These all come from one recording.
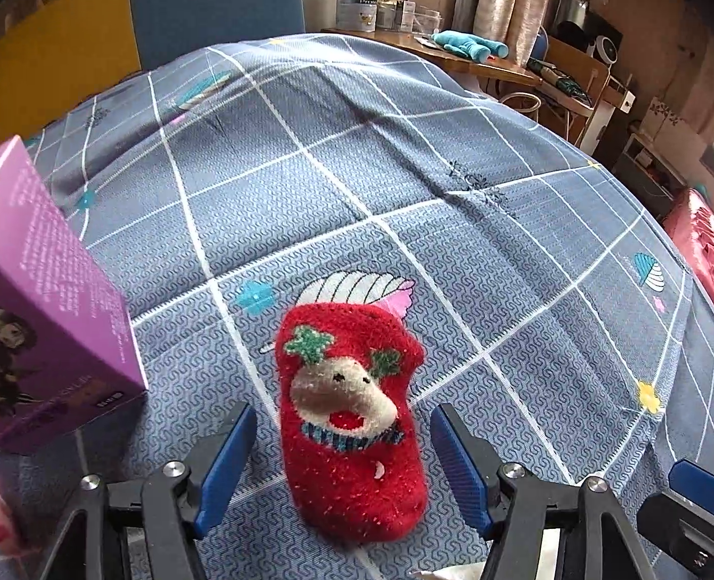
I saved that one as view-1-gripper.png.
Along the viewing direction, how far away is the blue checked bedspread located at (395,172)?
Close to 231mm.
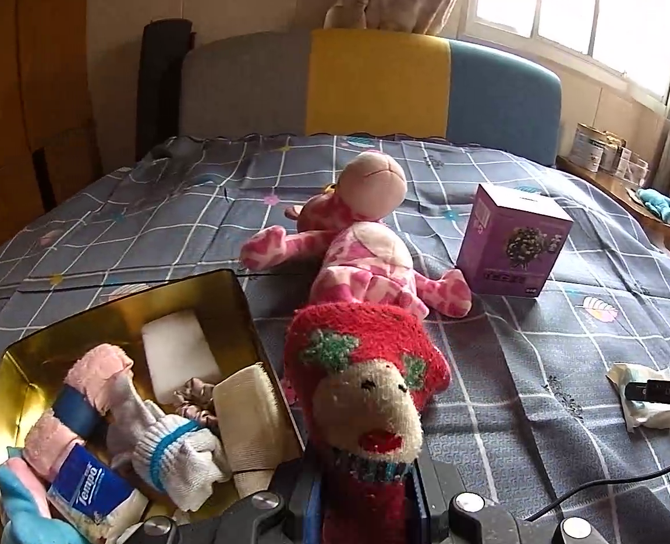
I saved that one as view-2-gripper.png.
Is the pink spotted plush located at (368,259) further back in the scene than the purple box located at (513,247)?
No.
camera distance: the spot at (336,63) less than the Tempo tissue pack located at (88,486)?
No.
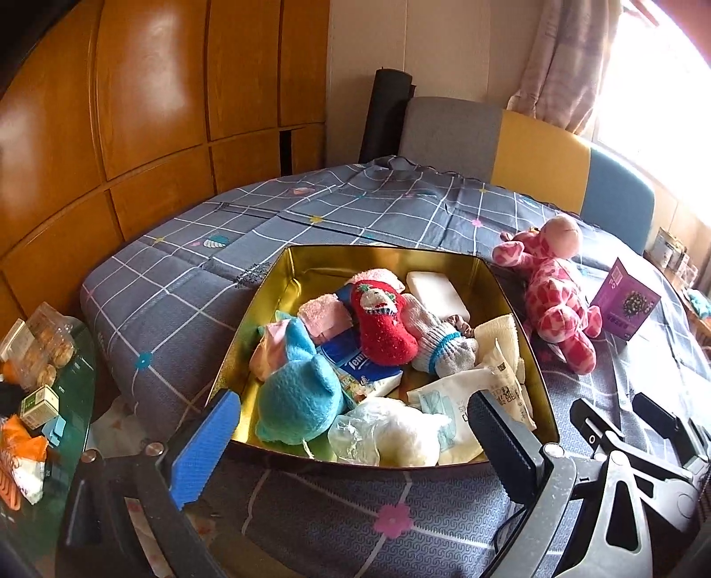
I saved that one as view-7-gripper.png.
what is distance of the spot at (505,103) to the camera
Approximately 791mm.
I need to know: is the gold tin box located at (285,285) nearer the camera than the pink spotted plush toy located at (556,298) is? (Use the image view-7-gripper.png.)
No.
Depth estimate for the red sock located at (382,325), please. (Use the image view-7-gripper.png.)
The depth is 237mm.
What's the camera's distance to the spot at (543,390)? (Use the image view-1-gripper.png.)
The depth is 141mm.
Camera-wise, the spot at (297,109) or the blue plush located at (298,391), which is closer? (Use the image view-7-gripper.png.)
The blue plush located at (298,391) is nearer.
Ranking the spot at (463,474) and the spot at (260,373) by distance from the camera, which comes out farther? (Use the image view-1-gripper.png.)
Looks like the spot at (260,373).
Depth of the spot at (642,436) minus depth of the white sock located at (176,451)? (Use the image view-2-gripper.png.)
About 46mm.
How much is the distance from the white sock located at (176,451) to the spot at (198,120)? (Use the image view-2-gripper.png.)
approx 979mm
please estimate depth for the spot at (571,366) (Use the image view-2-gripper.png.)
I'd say 308mm.
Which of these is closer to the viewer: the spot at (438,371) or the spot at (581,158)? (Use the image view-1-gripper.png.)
The spot at (438,371) is closer to the camera.
